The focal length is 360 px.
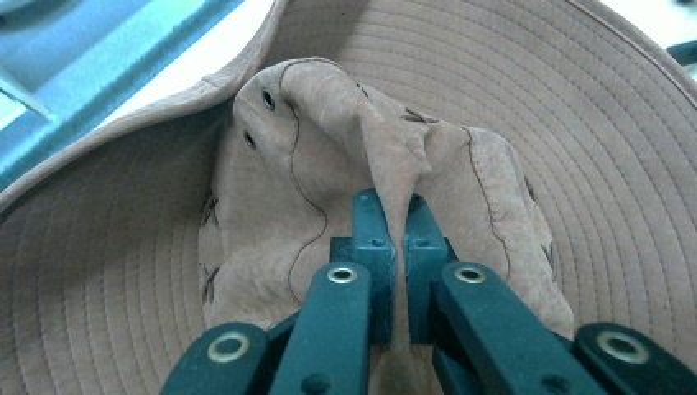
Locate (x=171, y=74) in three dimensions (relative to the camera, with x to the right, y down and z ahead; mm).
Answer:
(-217, -151, 438)

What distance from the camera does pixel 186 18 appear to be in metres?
1.311

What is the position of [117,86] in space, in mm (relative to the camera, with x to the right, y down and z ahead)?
(-790, -380, 1217)

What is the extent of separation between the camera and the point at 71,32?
1345 mm

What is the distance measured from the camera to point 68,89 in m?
1.235

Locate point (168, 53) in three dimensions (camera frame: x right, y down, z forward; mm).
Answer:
(-644, -518, 1277)

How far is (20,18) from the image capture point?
4.584 feet

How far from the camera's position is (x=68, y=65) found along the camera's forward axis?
127.9 centimetres

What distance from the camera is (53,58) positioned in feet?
4.268

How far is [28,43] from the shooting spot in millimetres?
1340

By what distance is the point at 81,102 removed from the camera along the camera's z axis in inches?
47.40

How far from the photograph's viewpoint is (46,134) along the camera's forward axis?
3.801 ft

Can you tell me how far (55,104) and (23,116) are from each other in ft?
0.307
